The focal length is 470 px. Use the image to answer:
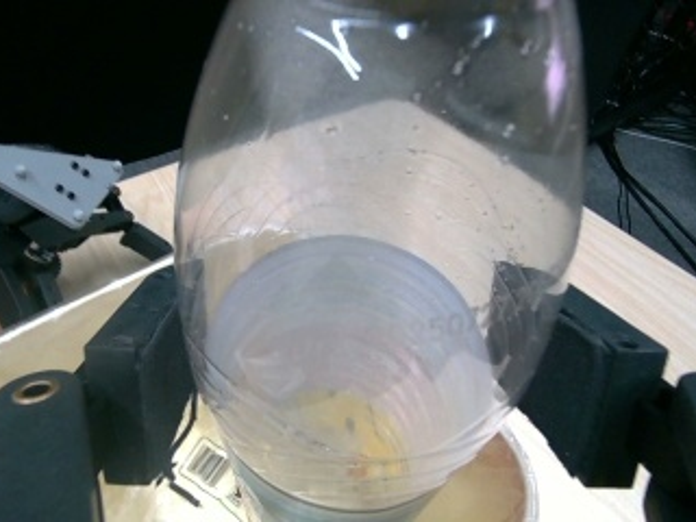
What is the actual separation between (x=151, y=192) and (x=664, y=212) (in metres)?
1.50

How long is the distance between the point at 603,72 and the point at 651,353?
70.26 inches

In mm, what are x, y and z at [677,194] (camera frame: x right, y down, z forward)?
(995, -202, 1519)

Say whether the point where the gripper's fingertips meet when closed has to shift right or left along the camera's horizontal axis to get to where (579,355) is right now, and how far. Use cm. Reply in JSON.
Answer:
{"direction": "right", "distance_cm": 3.7}

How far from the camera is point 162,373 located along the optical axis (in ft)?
0.24

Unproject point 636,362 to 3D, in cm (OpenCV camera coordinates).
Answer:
(4.2, 1.5, 7.2)

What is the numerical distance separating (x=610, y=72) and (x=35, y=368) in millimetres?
1801

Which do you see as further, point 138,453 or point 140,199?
point 140,199

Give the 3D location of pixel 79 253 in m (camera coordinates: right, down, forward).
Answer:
(-0.228, -0.006, 0.382)

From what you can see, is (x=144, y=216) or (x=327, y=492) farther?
(x=144, y=216)

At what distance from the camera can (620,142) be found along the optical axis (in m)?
1.69

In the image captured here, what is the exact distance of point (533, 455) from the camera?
0.997 ft

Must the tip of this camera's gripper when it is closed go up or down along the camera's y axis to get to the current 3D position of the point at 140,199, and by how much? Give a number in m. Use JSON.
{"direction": "up", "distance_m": 0.064}

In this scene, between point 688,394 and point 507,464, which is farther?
point 507,464

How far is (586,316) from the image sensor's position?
0.08 m

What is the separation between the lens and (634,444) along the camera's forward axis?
0.245 ft

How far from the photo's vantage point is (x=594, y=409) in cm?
7.5

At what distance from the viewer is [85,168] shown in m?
0.27

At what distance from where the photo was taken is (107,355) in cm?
6.4

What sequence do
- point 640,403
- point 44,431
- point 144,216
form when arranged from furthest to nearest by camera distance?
point 144,216
point 640,403
point 44,431

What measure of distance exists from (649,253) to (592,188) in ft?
3.92

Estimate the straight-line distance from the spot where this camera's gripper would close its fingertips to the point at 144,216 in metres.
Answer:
0.35

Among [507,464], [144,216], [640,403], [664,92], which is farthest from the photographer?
[664,92]

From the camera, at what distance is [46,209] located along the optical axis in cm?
23.8

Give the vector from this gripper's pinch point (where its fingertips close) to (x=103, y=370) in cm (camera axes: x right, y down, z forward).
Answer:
(-3.4, 0.9, -4.8)

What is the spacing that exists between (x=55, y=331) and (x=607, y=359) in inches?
7.27

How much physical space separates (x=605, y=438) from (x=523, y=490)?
0.09 meters
